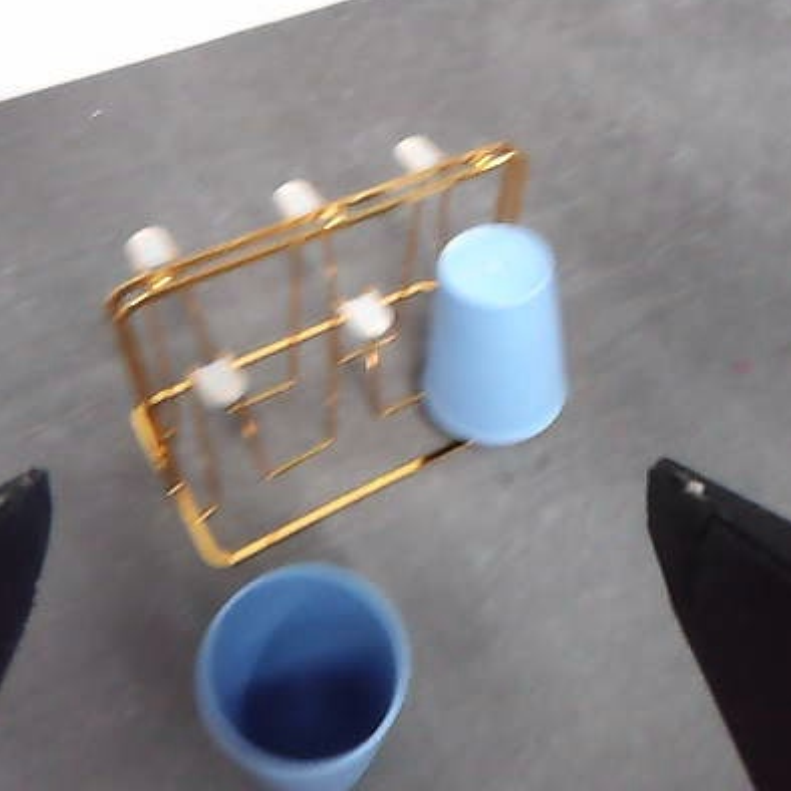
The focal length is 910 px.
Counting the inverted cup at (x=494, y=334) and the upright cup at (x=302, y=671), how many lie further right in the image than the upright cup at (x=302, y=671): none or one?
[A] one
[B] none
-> A
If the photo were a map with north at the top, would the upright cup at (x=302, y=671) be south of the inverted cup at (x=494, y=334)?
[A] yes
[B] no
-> A
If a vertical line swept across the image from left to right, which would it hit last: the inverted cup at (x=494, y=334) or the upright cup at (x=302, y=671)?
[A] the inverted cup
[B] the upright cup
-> A
